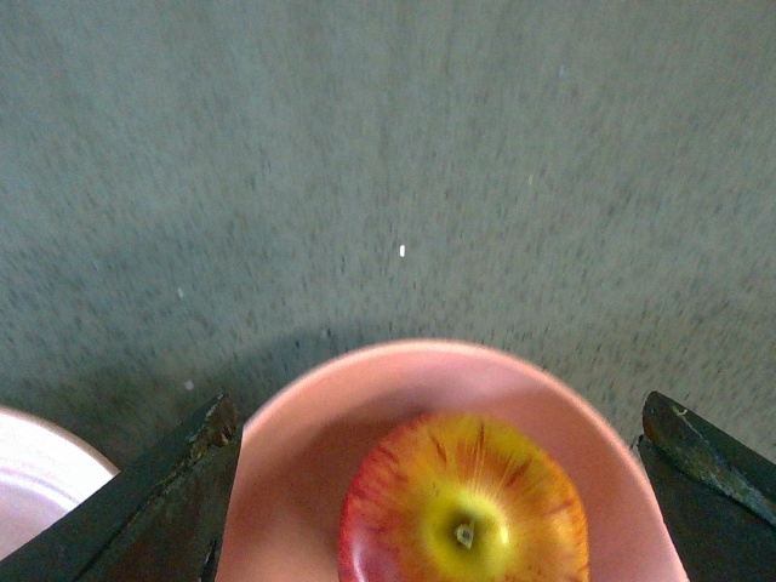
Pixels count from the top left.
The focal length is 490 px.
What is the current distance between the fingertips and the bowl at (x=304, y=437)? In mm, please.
approx 68 millimeters

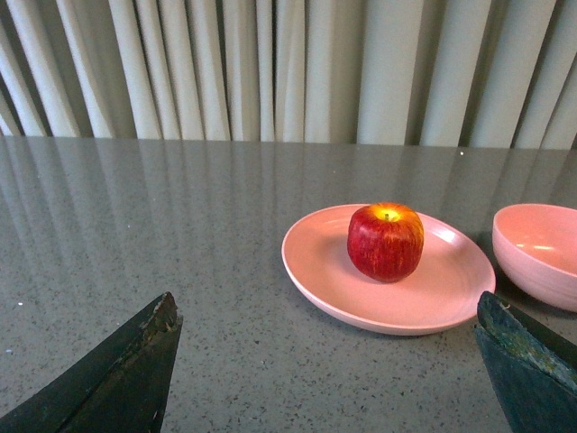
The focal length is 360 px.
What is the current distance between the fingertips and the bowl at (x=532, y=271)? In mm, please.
approx 267 millimeters

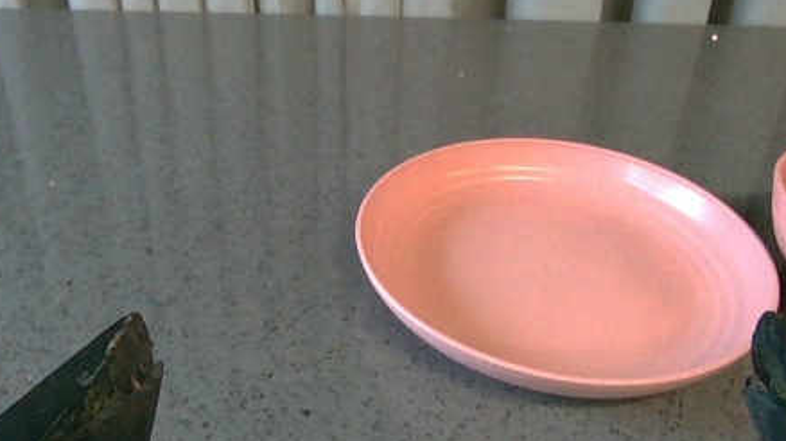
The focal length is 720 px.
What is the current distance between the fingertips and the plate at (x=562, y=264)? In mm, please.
approx 275 millimeters

